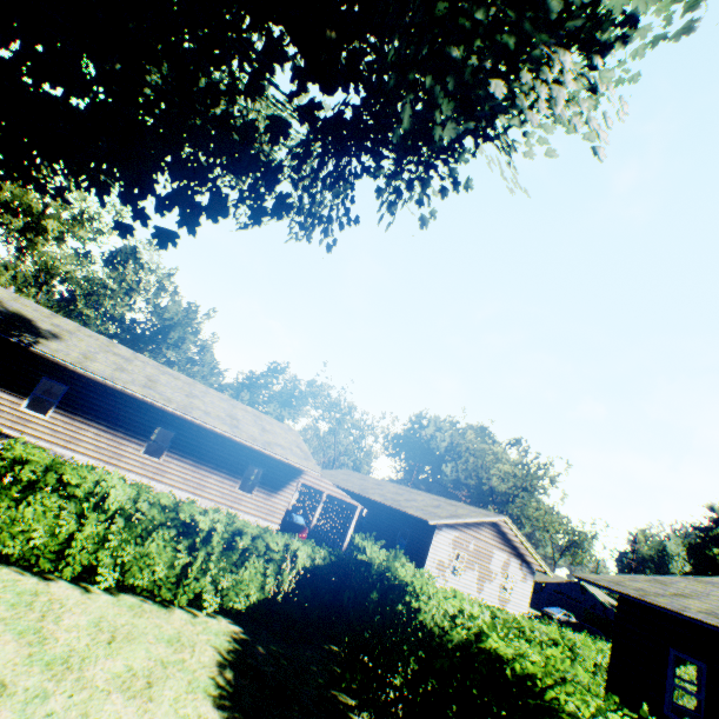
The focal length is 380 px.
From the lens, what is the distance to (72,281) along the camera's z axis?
48.9 metres

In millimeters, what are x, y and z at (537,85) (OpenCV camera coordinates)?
(3212, -4968, 6960)

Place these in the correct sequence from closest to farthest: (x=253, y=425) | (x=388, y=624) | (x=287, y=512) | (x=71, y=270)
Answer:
(x=388, y=624) < (x=253, y=425) < (x=287, y=512) < (x=71, y=270)

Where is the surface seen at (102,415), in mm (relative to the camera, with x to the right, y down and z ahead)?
(-11813, 2616, 17044)

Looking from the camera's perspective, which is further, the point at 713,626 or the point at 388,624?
the point at 713,626

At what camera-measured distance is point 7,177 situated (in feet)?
27.4

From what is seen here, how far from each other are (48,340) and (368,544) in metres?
16.4

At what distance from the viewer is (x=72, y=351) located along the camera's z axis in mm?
16869

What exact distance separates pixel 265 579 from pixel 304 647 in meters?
2.00

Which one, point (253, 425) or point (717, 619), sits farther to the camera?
point (253, 425)

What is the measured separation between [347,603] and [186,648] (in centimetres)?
445

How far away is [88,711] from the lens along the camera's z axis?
16.5ft

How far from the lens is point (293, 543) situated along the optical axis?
10.5m

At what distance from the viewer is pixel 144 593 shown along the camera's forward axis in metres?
8.73

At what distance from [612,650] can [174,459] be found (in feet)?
62.2

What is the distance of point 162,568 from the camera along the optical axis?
31.6ft

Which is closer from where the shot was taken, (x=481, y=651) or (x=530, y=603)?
(x=481, y=651)

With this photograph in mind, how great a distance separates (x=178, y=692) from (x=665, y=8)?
15369 millimetres

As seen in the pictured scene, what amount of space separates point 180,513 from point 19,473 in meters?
3.35

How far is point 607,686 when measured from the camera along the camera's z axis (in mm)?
11978

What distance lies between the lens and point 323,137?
360 inches

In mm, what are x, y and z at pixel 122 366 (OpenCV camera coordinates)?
(-11977, 380, 18788)

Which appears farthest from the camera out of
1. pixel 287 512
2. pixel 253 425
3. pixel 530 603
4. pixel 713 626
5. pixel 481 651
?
pixel 530 603
